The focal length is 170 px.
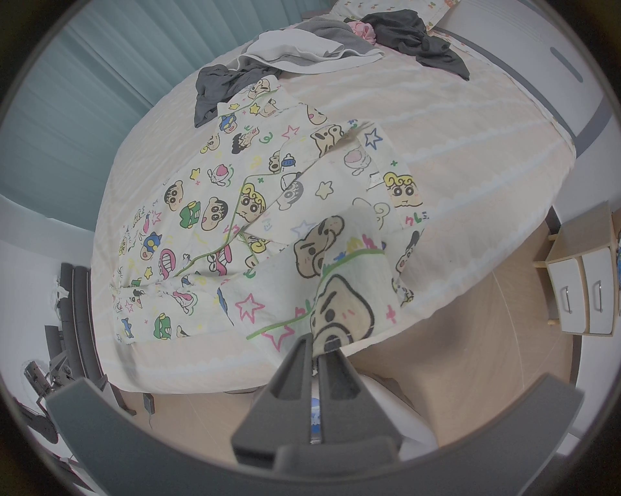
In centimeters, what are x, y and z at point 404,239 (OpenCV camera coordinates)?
(8.6, -0.8, 13.9)

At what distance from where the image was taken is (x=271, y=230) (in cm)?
19.4

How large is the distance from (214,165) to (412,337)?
0.72 metres

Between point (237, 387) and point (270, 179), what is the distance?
293 mm

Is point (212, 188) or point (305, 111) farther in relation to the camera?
point (212, 188)

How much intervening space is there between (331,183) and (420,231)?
10.8cm

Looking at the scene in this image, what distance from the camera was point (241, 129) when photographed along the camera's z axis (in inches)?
9.51

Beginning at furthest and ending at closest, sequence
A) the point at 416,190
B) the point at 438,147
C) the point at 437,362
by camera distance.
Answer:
the point at 437,362 → the point at 438,147 → the point at 416,190

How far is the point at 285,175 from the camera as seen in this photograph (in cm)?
19.9

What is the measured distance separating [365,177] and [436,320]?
1.927 ft

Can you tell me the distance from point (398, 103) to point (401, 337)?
0.64 m

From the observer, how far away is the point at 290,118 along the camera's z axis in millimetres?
209

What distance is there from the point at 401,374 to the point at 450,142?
670 millimetres

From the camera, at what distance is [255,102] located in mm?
248

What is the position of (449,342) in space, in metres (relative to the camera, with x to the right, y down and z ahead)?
(0.500, 0.341, 0.442)

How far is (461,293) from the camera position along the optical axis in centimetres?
14.6

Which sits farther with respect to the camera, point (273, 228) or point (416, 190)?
point (273, 228)

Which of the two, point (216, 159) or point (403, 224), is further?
point (216, 159)

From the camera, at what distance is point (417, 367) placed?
1.466ft

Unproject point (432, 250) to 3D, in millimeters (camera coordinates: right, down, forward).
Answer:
(131, 2, 154)

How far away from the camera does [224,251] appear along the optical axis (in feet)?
0.64

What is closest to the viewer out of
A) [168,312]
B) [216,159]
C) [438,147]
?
[438,147]

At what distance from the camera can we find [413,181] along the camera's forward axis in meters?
0.15
